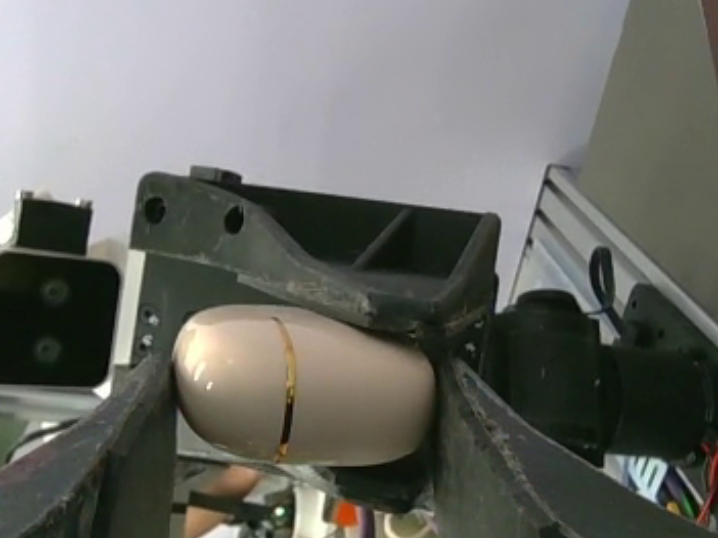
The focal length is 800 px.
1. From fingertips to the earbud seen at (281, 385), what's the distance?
2.3 cm
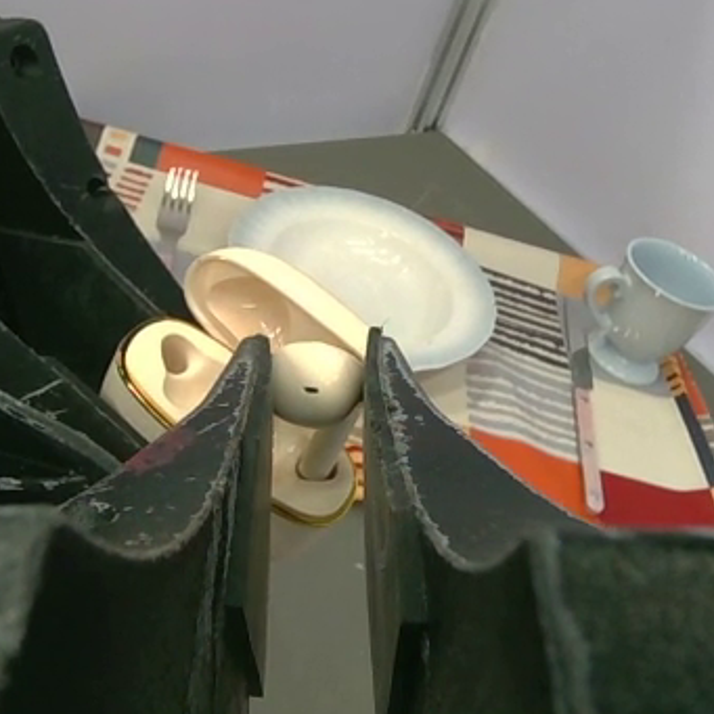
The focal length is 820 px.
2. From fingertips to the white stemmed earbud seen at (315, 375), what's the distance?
1.0 cm
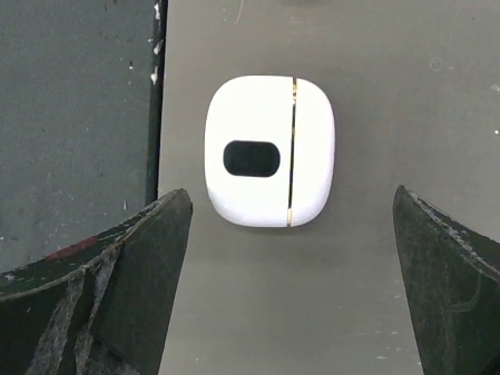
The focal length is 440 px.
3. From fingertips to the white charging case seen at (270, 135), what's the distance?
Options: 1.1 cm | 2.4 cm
2.4 cm
